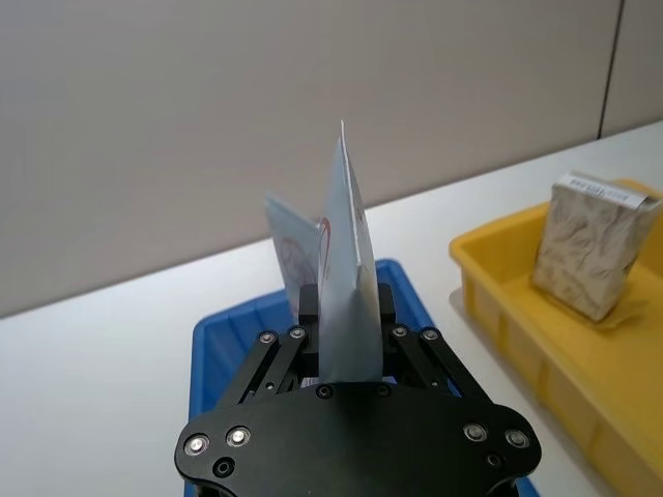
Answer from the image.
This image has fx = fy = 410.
Q1. How far away does point [29, 437] sit from the point where this was shot?
A. 35 cm
B. 74 cm
A1. A

Q2. How far away does point [375, 147] sit from the point where this was shot?
A. 50 cm
B. 202 cm
C. 100 cm
A2. A

Q3. How far away does point [114, 98] sit from the point where this was shot?
A. 66 cm
B. 38 cm
A3. B

Q4. How far away does point [380, 80] sit from the point where this was shot?
A. 46 cm
B. 91 cm
C. 182 cm
A4. A

Q5. How far away does point [523, 119] sit from the point where this was shot?
A. 33 cm
B. 89 cm
C. 146 cm
D. 54 cm
A5. D

Q6. How far away does point [247, 442] sit from the point where this was shot?
A. 29 cm
B. 47 cm
C. 18 cm
D. 11 cm
A6. D

Q7. distance point [523, 119] and point [375, 147]
A. 22 cm
B. 62 cm
C. 13 cm
D. 36 cm
A7. A

